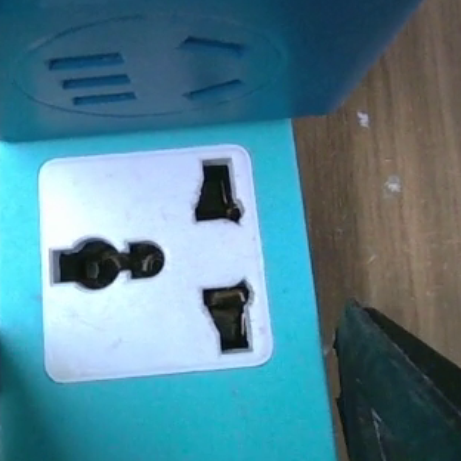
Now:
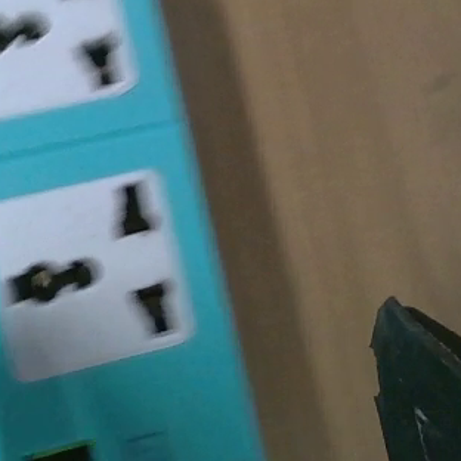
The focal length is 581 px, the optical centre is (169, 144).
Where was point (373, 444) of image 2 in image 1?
out of view
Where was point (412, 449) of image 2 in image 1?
on the gripper
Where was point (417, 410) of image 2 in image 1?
on the gripper
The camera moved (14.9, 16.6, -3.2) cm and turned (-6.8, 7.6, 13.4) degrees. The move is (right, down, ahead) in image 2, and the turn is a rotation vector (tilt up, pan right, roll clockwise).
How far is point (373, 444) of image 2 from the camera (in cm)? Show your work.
In image 1: out of view, so can't triangulate
Depth ≈ 13.8 cm
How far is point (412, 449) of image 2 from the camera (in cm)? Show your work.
In image 1: it moves with the camera, so can't triangulate
Depth ≈ 8.3 cm
